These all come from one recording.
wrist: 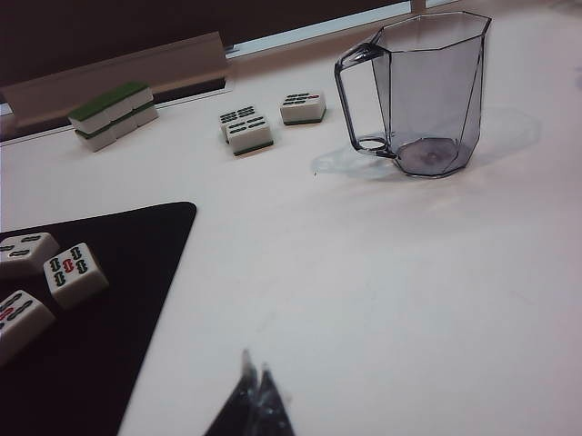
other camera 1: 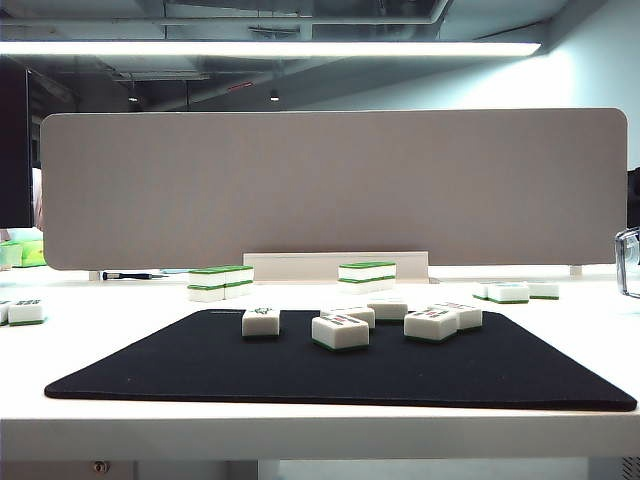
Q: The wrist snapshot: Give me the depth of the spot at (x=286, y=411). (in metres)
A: Its depth is about 0.206 meters.
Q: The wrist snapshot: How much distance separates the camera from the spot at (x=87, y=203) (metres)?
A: I'd say 0.416 meters.
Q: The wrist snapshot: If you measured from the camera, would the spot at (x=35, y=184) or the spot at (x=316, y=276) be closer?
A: Should be the spot at (x=316, y=276).
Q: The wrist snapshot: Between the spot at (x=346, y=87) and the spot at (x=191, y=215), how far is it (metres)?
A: About 0.263 meters, straight-line.
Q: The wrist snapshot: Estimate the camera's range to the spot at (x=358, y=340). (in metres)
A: Estimated at 0.227 meters.
